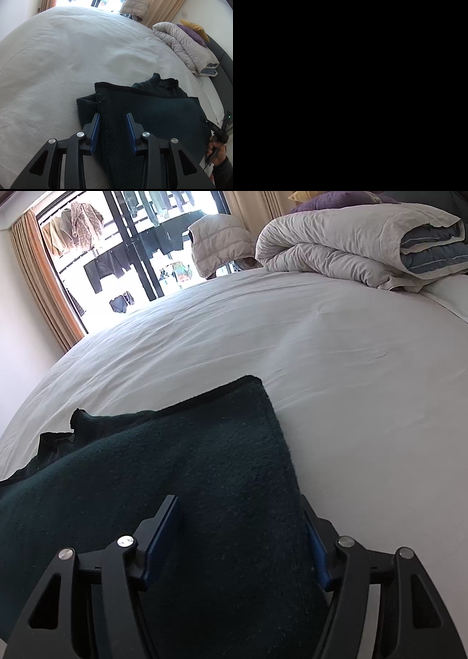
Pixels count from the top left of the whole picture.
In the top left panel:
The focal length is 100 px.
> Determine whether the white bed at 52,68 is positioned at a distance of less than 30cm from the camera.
Yep.
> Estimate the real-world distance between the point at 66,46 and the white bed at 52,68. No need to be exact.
9cm.
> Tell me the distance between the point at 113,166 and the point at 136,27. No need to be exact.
103cm.
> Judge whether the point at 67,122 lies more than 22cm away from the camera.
Nope.
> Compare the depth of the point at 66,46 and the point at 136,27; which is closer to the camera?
The point at 66,46.
